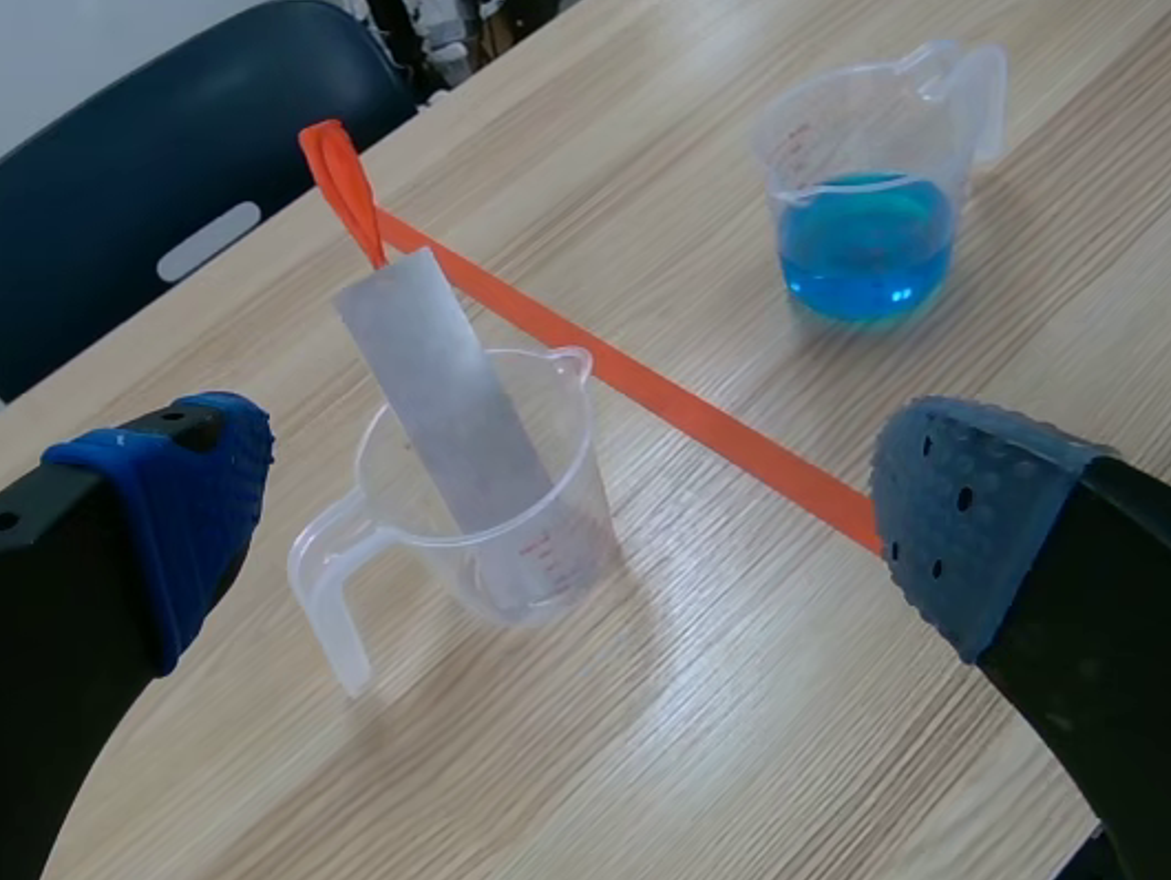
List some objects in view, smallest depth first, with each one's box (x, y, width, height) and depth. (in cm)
clear plastic measuring cup: [287, 347, 329, 347], 31.5 cm
orange ribbon: [300, 122, 582, 431], 32.9 cm
blue liquid: [778, 172, 179, 149], 38.2 cm
clear plastic measuring cup: [753, 42, 255, 279], 42.6 cm

